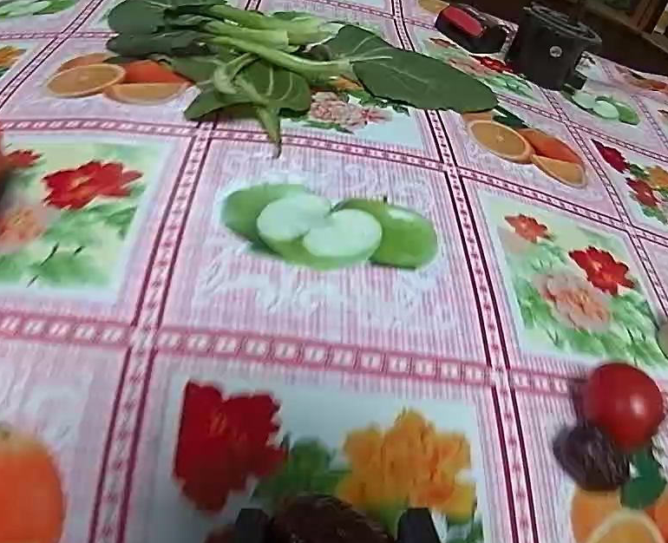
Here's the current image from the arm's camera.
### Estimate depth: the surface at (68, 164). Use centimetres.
21.2 cm

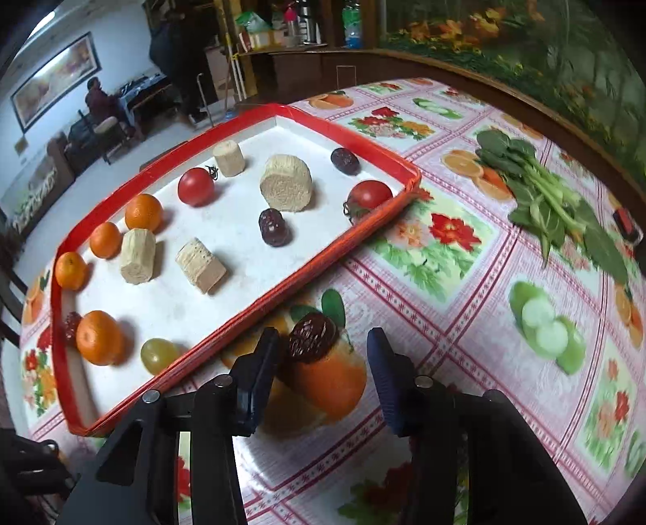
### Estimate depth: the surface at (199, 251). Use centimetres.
12.9 cm

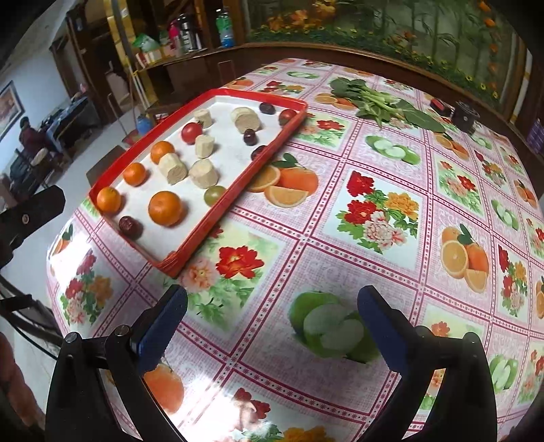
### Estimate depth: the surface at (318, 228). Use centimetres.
19.1 cm

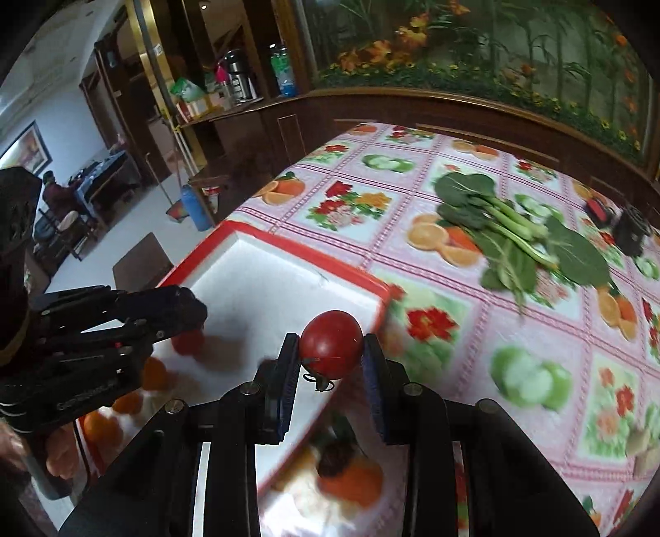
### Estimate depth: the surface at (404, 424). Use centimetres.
6.7 cm

